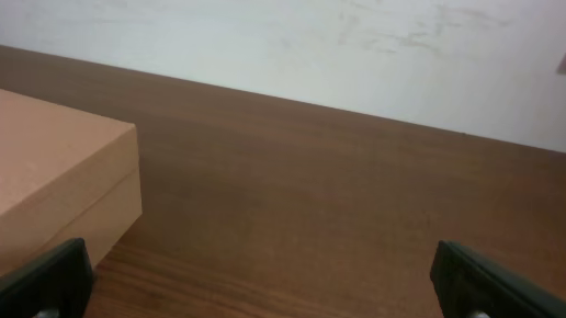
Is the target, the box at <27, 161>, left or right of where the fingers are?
Left.
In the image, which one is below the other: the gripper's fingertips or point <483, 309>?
Point <483, 309>.
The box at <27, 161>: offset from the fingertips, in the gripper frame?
6.1 inches to the left, then 1.8 inches down, then 5.0 inches forward.
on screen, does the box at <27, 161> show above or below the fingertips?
Above.
